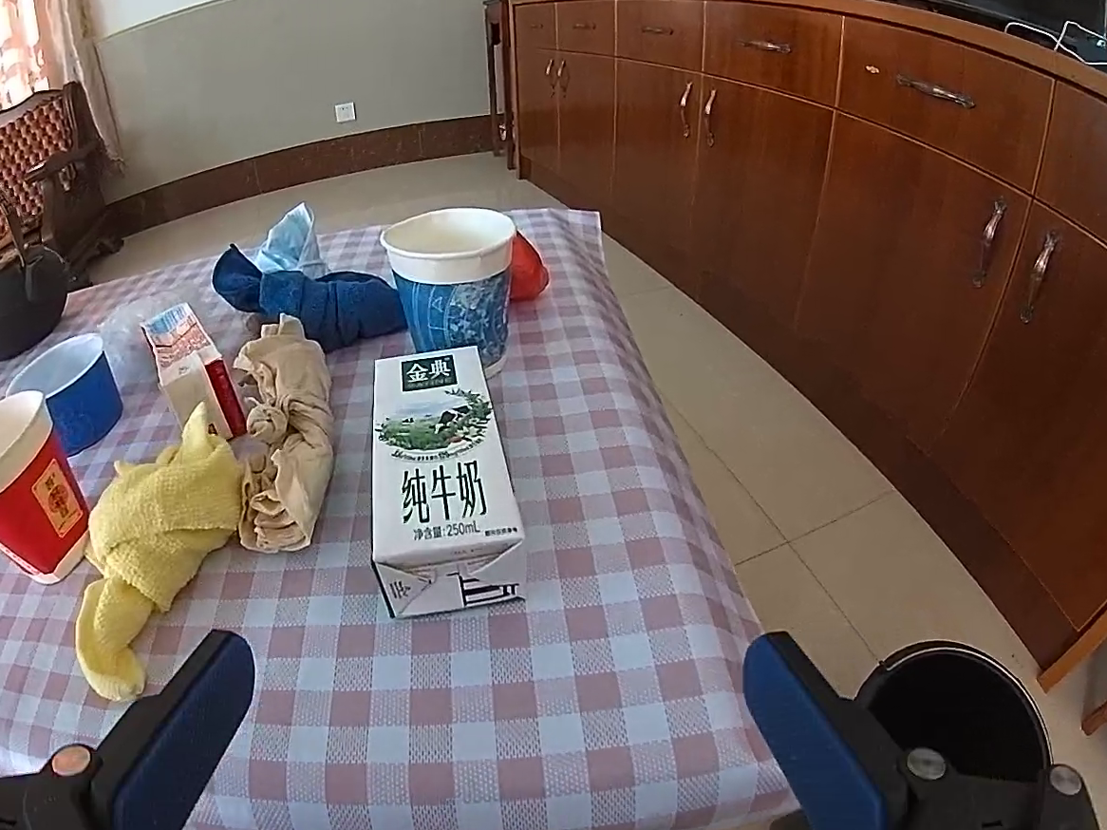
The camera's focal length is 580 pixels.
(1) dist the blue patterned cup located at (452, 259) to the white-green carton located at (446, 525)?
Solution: About 13.7 cm, straight-line.
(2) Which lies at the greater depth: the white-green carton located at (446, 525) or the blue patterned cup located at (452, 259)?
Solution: the blue patterned cup
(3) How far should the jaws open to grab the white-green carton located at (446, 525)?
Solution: I'd say 5.1 cm.
